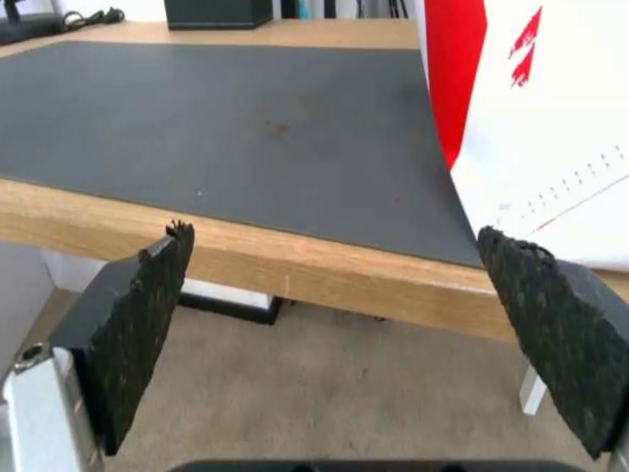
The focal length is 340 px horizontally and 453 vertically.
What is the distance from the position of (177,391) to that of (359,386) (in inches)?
23.53

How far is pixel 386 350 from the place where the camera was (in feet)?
3.836

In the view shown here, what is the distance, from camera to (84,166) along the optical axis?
306 mm

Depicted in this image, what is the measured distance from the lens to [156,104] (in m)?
0.408

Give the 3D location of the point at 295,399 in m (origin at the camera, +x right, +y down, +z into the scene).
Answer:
(-0.058, 0.385, 1.080)

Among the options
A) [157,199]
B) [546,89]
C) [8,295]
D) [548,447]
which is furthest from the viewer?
[8,295]

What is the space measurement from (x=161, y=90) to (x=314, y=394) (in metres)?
0.846

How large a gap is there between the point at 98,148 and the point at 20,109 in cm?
17.7

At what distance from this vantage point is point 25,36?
717mm

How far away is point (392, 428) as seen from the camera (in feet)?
3.294

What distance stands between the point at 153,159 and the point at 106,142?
6.9 centimetres

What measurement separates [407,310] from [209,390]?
107.0 cm

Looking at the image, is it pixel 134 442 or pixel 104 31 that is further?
pixel 134 442

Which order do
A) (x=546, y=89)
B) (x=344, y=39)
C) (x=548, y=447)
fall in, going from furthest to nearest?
(x=548, y=447), (x=344, y=39), (x=546, y=89)

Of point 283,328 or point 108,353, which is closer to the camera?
point 108,353

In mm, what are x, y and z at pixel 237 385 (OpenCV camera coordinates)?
(-250, 368, 1125)

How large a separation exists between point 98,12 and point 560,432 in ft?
4.881

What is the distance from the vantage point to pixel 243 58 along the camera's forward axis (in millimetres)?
538

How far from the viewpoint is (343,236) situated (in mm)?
214

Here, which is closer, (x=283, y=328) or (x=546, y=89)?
(x=546, y=89)

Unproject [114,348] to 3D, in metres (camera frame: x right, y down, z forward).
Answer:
(-0.047, 0.020, 0.080)

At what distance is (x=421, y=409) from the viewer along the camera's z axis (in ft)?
3.396

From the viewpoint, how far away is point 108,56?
1.914 ft
